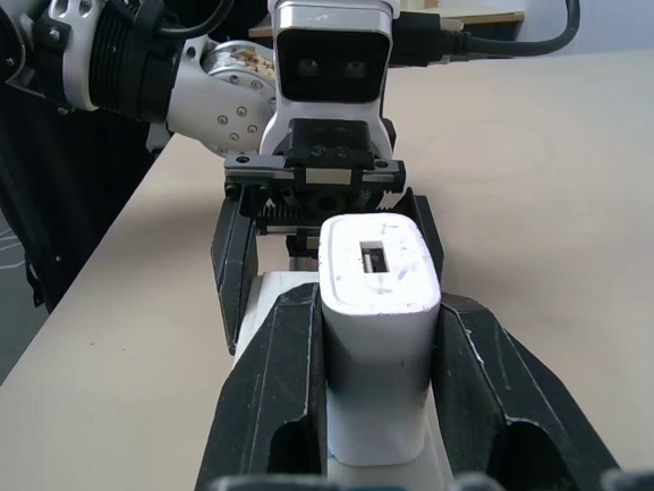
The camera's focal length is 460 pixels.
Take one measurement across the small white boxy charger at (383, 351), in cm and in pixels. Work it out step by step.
Actual size ≈ 5.6 cm
Edges: (376, 213), (389, 463)
Size in the image = √((389 − 376)² + (463 − 213)²) = 250 px
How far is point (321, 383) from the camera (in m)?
0.07
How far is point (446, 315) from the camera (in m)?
0.08
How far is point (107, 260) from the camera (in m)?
0.27
